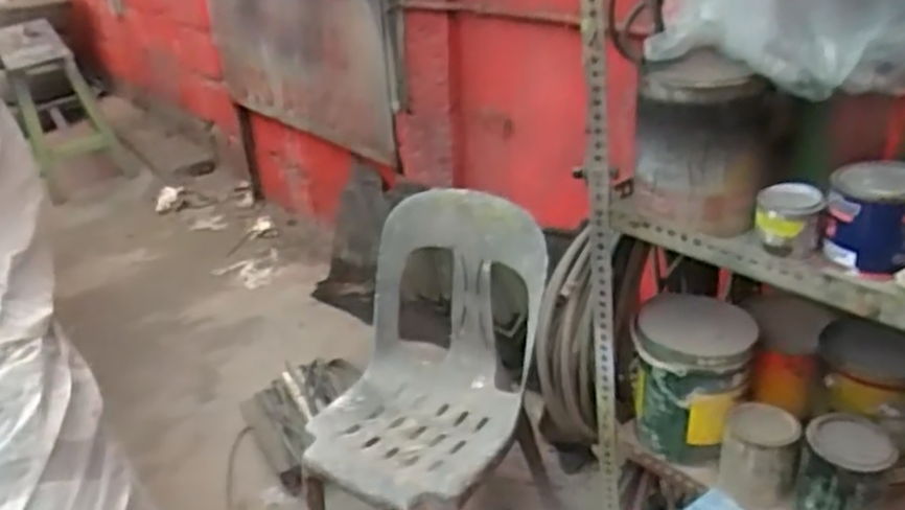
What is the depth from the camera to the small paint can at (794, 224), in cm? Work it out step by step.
Edges: (789, 182), (789, 254)
Actual size parallel to the image plane: about 8.4 cm
Apparent size = 254 - 182 = 72 px
Focal length: about 810 px
Distance = focal length * actual size / apparent size = 810 * 8.4 / 72 = 94.5 cm
